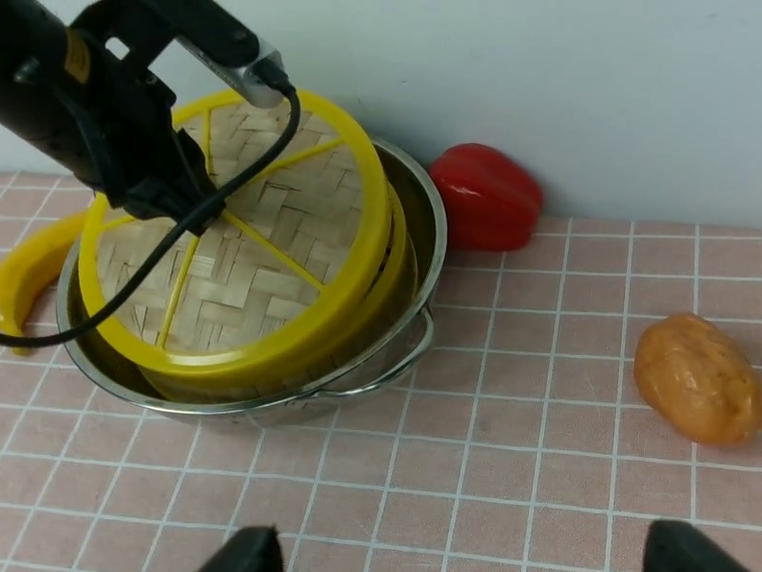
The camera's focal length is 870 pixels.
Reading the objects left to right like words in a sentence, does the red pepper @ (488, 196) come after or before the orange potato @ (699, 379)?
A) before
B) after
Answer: A
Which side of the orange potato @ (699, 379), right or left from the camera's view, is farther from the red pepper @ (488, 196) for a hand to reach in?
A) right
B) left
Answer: A
